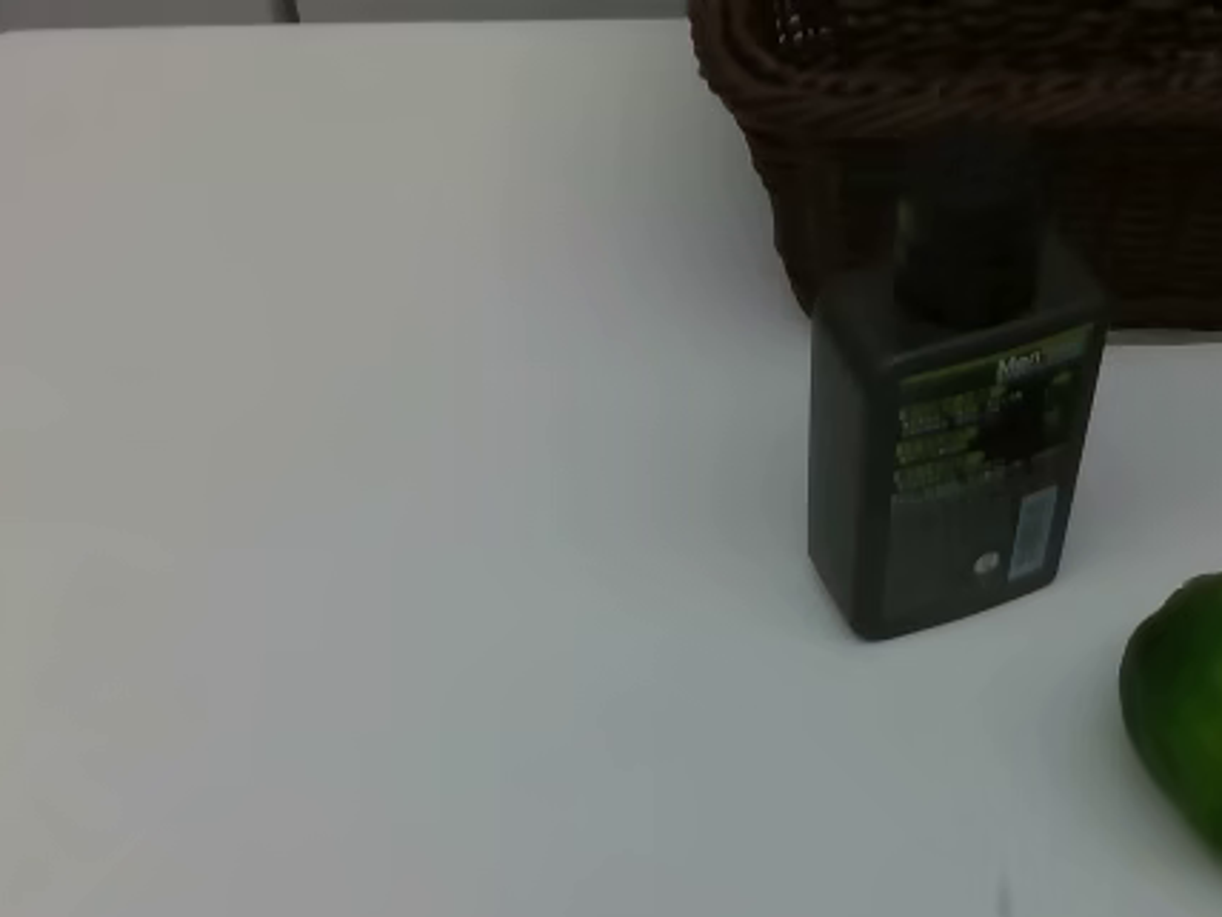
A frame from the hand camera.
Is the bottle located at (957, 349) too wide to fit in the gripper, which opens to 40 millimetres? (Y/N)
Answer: Y
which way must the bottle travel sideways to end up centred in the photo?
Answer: left
